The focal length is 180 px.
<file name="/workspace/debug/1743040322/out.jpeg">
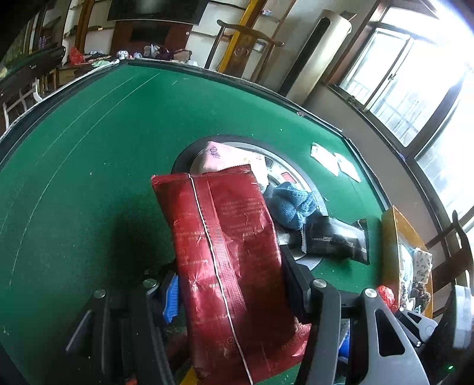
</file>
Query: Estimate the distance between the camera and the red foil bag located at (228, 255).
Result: 102 millimetres
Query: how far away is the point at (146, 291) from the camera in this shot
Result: 71 millimetres
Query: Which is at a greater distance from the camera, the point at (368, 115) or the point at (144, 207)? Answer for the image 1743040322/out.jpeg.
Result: the point at (368, 115)
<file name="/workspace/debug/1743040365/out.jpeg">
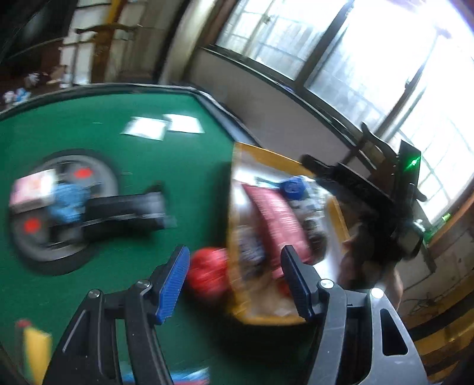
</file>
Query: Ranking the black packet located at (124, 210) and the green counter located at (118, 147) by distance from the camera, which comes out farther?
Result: the green counter
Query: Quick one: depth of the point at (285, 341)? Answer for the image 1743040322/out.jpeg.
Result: 77 millimetres
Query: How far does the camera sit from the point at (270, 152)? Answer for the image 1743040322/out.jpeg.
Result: 298 millimetres
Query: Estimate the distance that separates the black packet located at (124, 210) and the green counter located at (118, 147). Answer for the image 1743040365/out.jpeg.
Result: 169 millimetres
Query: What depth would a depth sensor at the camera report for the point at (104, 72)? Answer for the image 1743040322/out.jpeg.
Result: 293 millimetres
